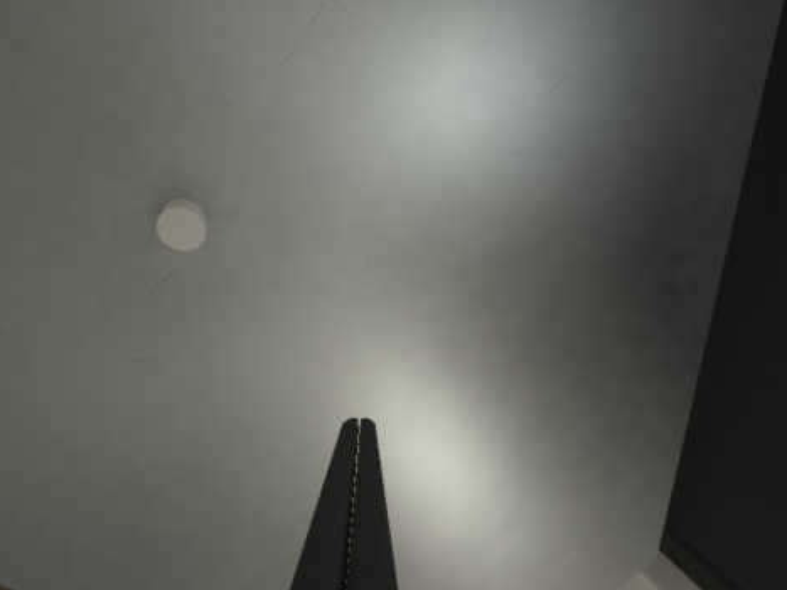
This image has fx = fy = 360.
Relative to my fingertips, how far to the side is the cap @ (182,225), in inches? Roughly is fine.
3in to the left
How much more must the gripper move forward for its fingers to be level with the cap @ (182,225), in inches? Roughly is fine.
~3in
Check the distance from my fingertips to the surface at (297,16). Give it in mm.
~169mm
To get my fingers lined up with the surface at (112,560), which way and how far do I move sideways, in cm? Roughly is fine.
17cm to the left
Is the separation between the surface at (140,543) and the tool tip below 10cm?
no
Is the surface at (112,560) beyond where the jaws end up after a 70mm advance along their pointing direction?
no
